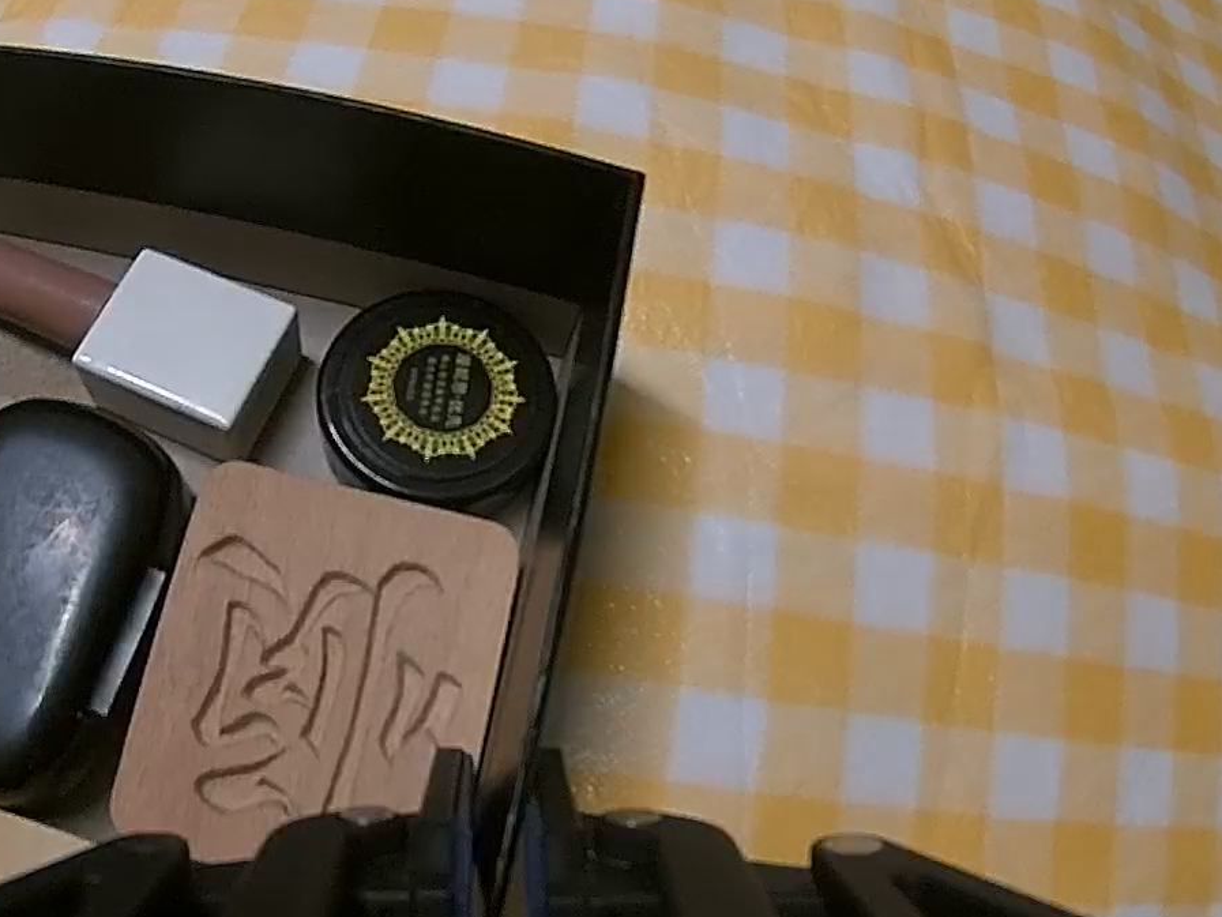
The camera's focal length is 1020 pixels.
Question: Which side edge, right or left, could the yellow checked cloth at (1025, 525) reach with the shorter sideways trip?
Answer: Right

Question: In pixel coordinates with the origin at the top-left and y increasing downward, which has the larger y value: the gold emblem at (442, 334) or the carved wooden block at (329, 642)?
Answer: The carved wooden block

